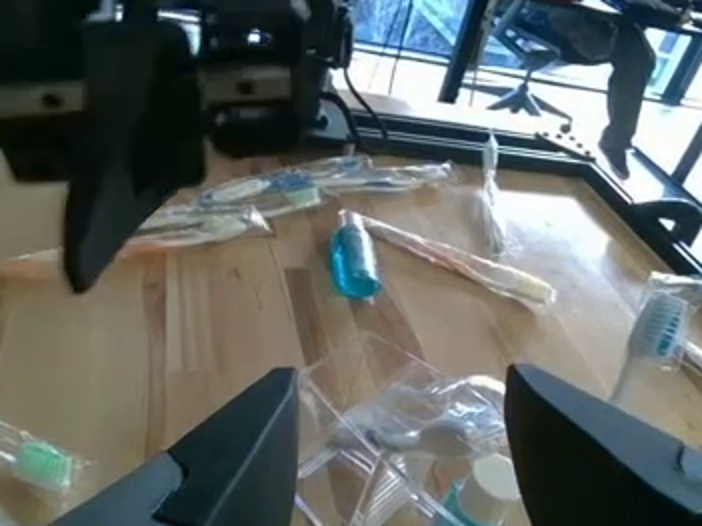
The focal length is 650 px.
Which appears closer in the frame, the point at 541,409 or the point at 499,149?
the point at 541,409

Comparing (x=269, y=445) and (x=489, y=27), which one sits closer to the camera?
(x=269, y=445)

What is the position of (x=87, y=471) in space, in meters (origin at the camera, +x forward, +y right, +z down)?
(0.321, -0.132, 0.104)

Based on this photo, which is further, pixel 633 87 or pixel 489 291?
pixel 633 87

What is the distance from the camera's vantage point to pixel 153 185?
211mm

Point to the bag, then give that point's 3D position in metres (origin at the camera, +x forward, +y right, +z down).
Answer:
(405, 411), at (0.408, 0.034, 0.094)

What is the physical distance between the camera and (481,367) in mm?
463

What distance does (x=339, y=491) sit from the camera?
1.141ft

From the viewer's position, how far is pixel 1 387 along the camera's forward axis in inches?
13.71

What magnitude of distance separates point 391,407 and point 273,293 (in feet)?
0.41

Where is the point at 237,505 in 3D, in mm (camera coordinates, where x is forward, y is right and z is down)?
(65, -12, 25)

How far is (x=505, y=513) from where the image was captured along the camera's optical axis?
254 millimetres

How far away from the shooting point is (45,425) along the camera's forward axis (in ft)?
1.10

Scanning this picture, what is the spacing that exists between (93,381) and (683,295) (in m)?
0.31

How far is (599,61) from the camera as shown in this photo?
279.5 centimetres

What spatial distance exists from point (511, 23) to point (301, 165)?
2.59m

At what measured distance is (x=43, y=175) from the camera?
0.747 feet

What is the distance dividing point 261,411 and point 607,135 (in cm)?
324.9
